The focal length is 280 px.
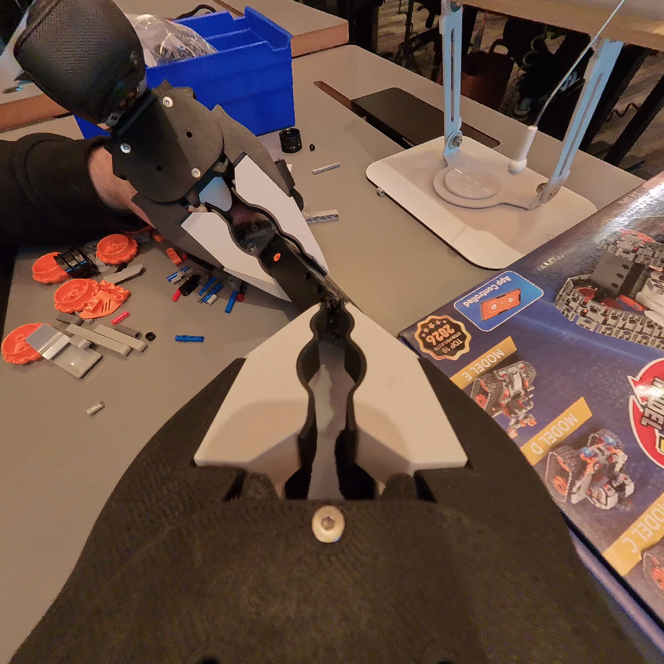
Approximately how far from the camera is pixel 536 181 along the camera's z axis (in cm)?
32.6

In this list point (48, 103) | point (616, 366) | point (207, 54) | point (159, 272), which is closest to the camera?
point (616, 366)

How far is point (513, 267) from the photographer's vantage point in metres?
0.188

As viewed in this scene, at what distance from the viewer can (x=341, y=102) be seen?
507 millimetres

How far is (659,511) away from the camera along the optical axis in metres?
0.114

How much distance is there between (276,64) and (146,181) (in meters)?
0.325

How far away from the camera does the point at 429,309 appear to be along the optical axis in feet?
0.808

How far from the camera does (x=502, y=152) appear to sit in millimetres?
370

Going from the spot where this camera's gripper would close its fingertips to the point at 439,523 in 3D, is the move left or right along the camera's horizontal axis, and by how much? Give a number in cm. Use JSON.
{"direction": "right", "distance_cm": 1.9}

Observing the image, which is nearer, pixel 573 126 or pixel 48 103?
pixel 573 126

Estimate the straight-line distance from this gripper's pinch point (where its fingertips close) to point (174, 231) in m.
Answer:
0.136

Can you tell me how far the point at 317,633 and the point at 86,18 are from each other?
0.637ft

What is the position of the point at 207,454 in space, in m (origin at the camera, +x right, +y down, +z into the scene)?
(-0.029, 0.028, 0.065)

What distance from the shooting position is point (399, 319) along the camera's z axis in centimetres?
24.3

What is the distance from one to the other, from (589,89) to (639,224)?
0.329ft

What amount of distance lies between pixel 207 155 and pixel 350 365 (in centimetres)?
18.1

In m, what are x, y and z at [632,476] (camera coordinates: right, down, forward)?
(0.130, 0.062, 0.120)

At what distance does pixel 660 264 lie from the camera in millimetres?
180

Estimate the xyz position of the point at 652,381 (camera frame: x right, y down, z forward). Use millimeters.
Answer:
(162, 25, 140)

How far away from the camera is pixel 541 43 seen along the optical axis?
1.541 m

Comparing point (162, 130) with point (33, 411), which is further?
point (33, 411)

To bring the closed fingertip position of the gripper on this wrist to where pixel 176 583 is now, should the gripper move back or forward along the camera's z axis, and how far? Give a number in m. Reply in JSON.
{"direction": "back", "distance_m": 0.110}

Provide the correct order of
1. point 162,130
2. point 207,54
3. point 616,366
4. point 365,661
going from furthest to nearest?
point 207,54 → point 162,130 → point 616,366 → point 365,661

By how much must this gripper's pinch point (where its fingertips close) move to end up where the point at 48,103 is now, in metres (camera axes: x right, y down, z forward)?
(-0.522, -0.406, 0.361)

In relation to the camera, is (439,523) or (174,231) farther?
(174,231)

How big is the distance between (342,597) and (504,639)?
22 mm

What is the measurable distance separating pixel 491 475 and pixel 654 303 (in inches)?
7.59
